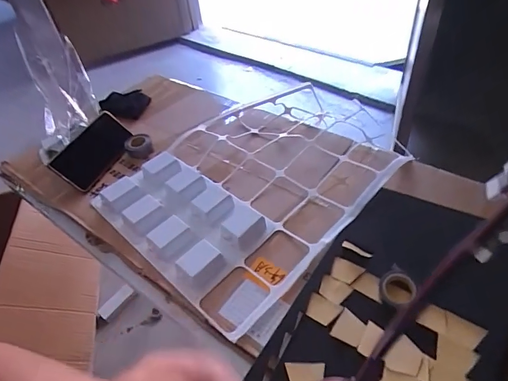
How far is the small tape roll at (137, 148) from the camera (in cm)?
68.6
